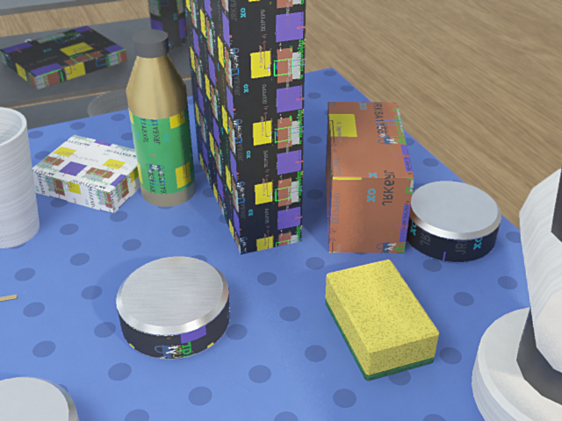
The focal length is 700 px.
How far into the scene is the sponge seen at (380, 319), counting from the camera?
20.3 inches

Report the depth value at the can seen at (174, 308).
20.6 inches

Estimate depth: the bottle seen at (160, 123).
24.7 inches

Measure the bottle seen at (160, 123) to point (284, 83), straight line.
5.6 inches

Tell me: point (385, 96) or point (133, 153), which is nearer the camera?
point (133, 153)

